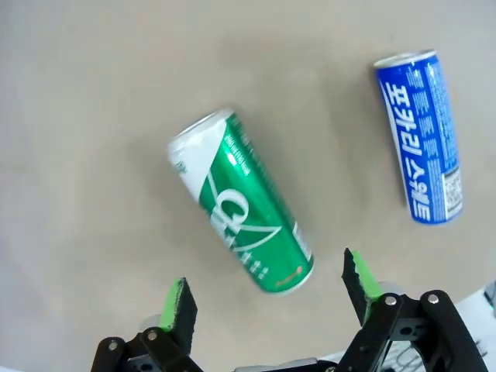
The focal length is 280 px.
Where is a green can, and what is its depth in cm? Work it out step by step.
Position in the image: (239, 201)
Edges: (212, 226), (275, 187)
Apparent size = sqrt((275 - 212)^2 + (226 - 187)^2) = 74 px
Real size ≈ 4.9 cm
Depth = focal length * real size / apparent size = 280 * 4.9 / 74 = 18.5 cm
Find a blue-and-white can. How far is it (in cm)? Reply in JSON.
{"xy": [420, 136], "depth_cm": 17.0}
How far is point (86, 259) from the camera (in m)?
0.24
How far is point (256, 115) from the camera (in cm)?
20.6
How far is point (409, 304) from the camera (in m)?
0.09
